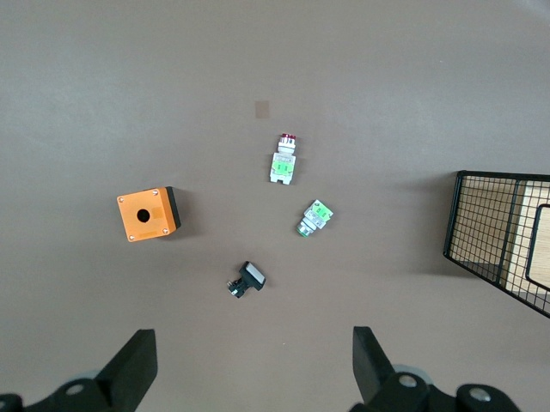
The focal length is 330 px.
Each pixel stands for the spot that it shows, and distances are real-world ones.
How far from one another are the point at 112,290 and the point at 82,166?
0.775ft

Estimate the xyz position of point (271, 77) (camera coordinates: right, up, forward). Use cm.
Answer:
(-1.0, 22.3, 56.1)

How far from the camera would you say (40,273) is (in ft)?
2.04

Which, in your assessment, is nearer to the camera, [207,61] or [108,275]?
[207,61]

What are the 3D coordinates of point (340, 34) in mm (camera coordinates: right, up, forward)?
(105, 291, 549)

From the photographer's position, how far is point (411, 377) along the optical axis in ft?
0.34

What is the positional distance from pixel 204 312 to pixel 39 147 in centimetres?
41.8

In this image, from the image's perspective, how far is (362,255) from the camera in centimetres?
60.6

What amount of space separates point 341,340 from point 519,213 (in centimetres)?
37.2

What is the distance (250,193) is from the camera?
1.944 feet

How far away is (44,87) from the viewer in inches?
22.44

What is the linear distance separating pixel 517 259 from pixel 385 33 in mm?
400

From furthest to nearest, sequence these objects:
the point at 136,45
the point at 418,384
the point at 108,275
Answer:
1. the point at 108,275
2. the point at 136,45
3. the point at 418,384

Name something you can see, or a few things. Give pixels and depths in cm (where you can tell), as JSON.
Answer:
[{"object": "wood-topped black wire rack", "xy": [503, 249]}, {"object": "orange box", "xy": [149, 215], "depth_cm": 54.6}]

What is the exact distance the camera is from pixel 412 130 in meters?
0.57

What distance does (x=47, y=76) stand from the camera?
567mm

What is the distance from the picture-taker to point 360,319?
2.052 feet
